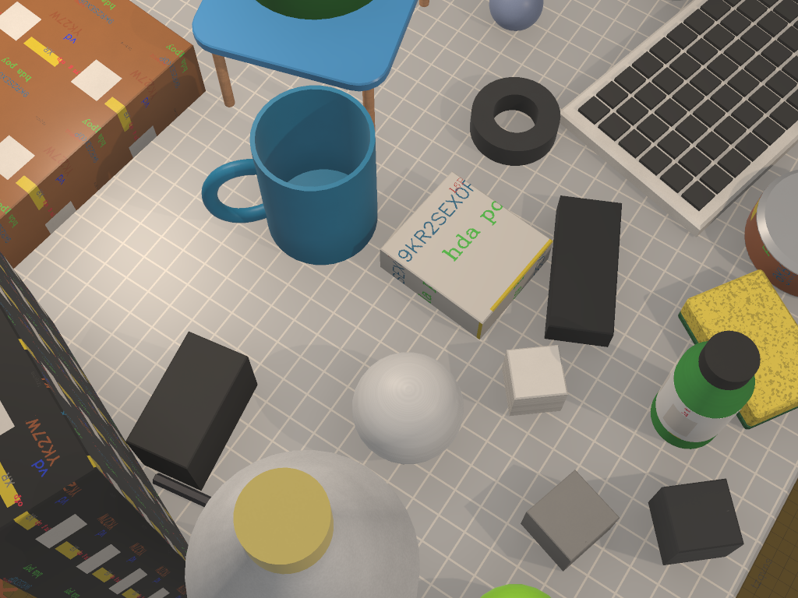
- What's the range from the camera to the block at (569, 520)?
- about 60.3 cm
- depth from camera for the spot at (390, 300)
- about 69.5 cm
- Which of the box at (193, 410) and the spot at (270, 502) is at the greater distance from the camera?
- the box at (193, 410)
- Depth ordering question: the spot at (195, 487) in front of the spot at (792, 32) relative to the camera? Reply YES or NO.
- YES
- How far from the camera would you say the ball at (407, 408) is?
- about 59.6 cm
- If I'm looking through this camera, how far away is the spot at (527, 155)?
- about 72.8 cm
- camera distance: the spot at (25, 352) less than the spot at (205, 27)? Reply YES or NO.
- YES
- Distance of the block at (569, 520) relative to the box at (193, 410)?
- about 22.5 cm
